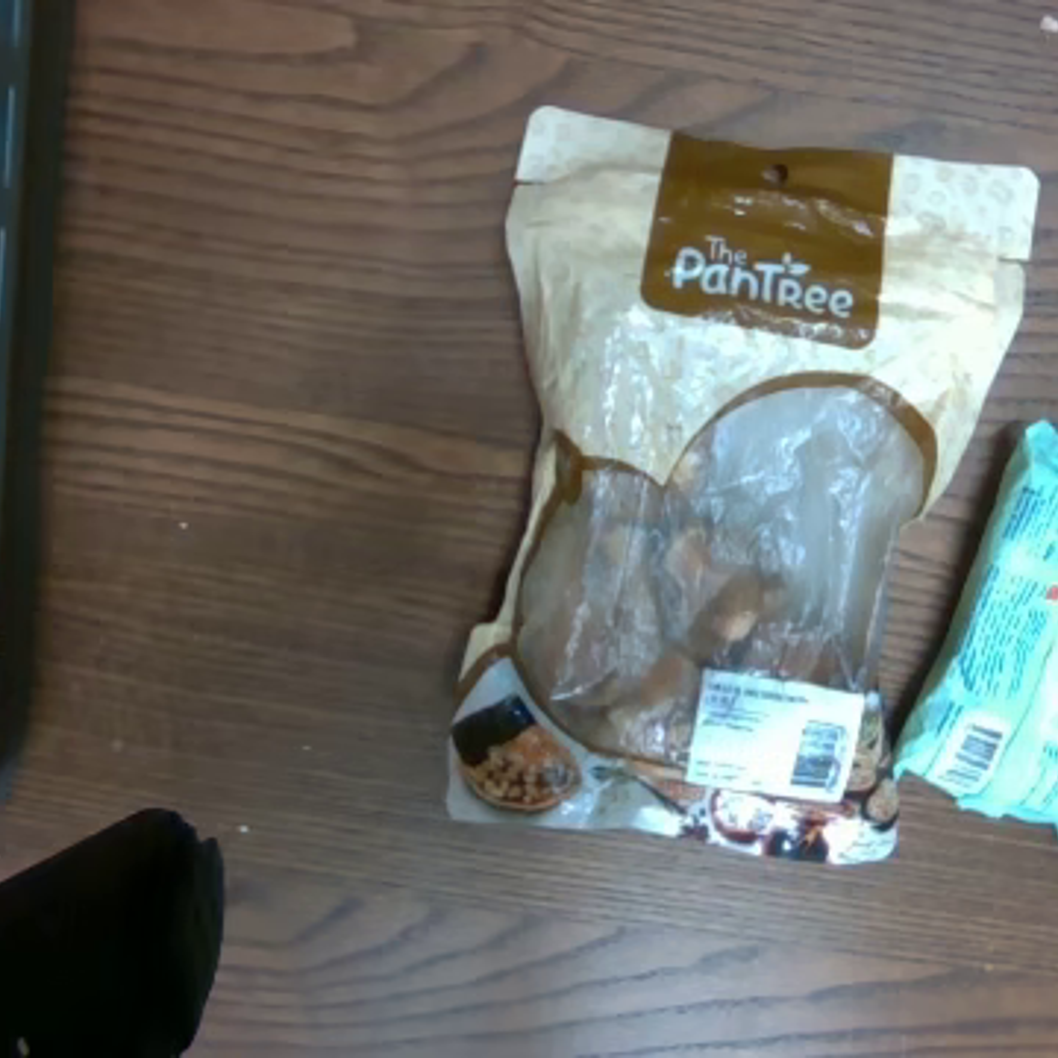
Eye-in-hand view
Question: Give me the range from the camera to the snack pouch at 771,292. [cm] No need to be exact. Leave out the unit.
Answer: 28

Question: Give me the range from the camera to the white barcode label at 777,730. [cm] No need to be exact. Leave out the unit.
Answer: 29

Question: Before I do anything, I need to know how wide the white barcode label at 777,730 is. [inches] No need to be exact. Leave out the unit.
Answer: 2

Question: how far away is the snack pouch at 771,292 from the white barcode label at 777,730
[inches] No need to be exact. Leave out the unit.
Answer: 5

